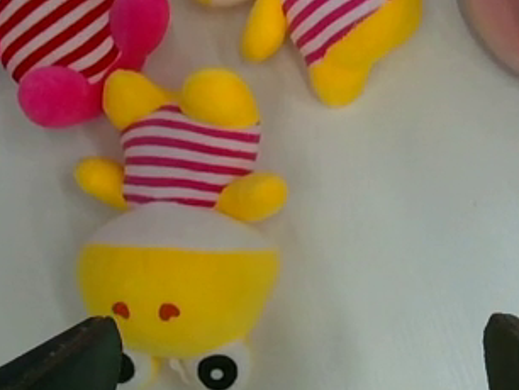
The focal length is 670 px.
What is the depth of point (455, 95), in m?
0.46
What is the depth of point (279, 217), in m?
0.45
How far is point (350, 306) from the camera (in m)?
0.45
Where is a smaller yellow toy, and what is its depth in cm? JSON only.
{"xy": [178, 268], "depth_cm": 36.3}
